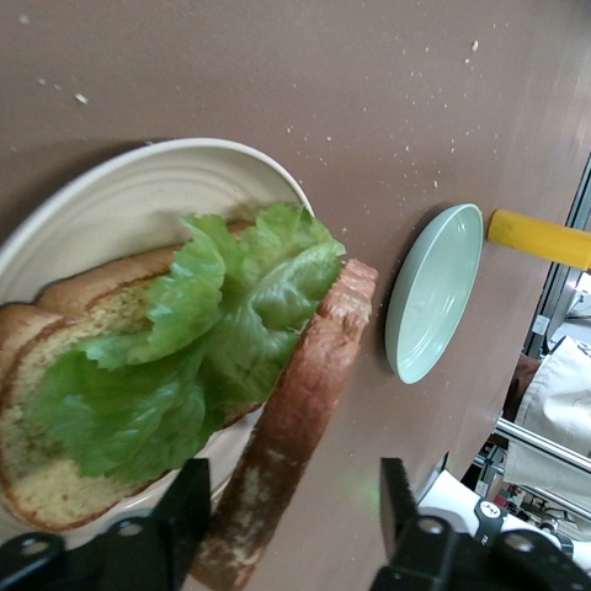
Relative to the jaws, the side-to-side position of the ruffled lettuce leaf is 2 inches left.
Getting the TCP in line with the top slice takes 0 inches right and 1 inch up.
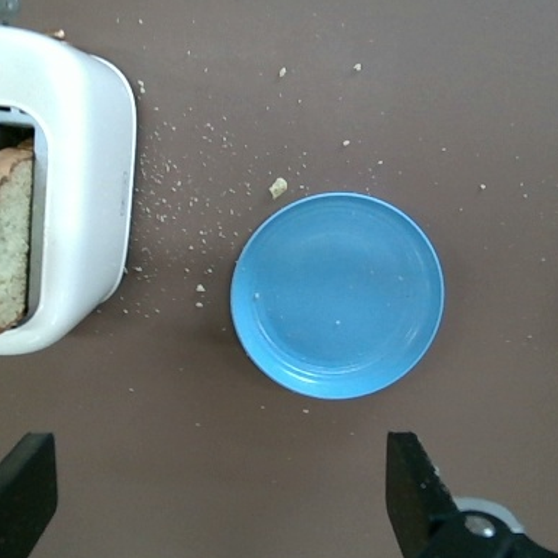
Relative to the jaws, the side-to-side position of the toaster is 4 inches left.
